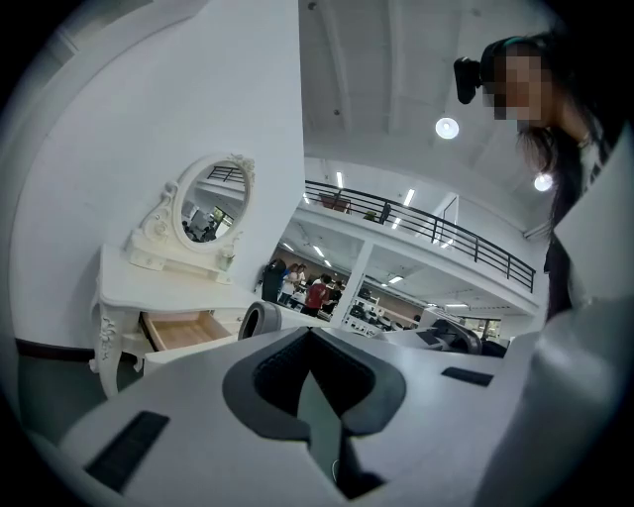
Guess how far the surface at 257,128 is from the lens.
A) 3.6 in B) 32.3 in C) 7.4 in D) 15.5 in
B
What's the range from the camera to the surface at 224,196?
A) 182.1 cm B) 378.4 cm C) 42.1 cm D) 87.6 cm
D
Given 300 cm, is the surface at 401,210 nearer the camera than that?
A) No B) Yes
A
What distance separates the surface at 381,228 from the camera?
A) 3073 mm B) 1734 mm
A
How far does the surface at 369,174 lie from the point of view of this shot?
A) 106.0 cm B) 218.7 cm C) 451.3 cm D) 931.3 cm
C
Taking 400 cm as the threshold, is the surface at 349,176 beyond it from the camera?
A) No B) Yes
B
